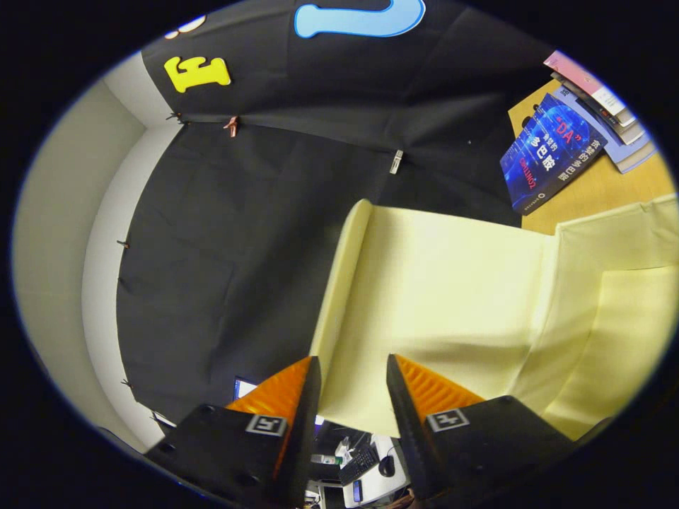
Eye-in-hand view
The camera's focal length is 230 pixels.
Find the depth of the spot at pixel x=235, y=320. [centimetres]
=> 73.5 cm
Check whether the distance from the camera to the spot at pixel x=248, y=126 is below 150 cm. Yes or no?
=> yes
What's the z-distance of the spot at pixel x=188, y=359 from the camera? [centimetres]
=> 71.2 cm
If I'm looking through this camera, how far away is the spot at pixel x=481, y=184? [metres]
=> 0.713 m
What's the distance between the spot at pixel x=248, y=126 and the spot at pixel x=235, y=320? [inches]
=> 36.0 in
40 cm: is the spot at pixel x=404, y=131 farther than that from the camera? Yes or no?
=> yes
